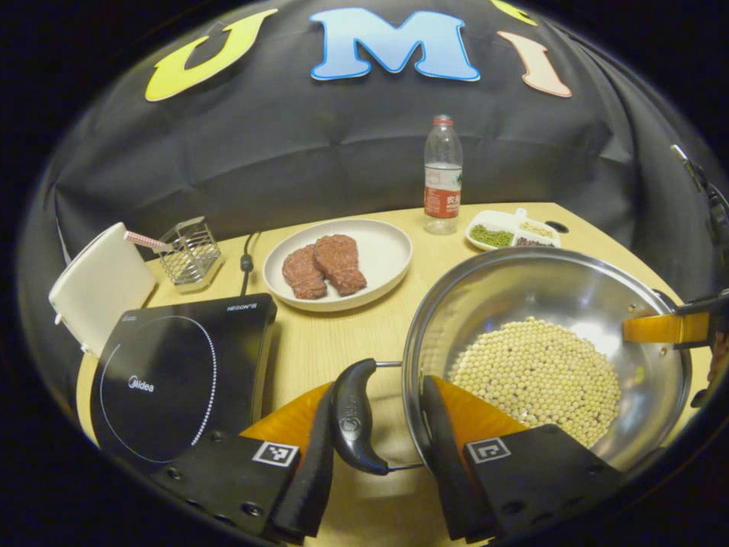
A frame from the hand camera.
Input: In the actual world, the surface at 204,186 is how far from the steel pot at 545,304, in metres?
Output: 0.638 m
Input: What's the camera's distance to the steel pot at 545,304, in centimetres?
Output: Somewhere near 20.6 cm.
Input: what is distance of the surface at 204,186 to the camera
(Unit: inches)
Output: Roughly 16.4 in.
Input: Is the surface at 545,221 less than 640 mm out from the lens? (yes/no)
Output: Yes
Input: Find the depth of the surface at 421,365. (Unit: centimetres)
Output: The depth is 14.2 cm.
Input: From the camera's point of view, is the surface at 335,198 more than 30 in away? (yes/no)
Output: No
